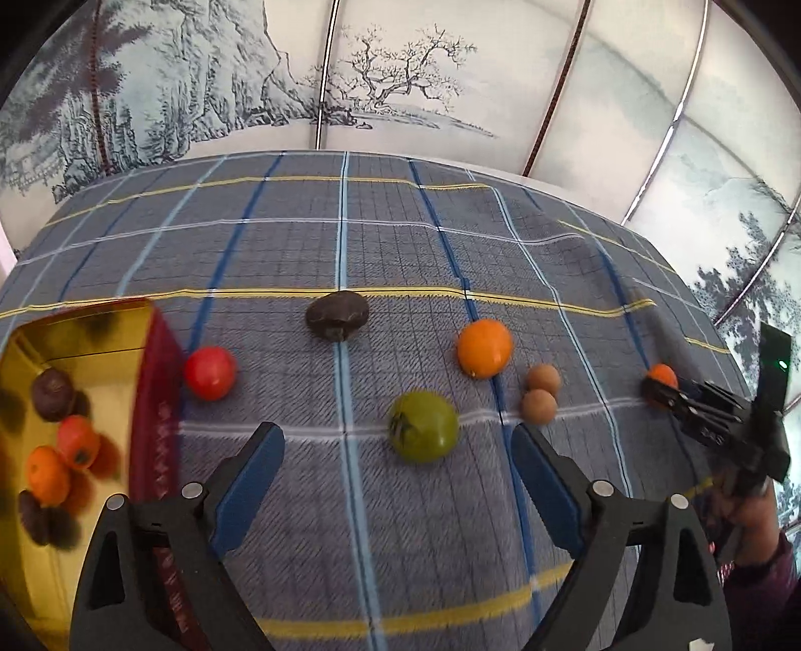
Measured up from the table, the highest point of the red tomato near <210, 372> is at 2.6 cm.
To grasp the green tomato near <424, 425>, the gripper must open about 3.4 cm.
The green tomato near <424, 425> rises 3.1 cm from the table.
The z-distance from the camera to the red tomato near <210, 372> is 14.4 cm.
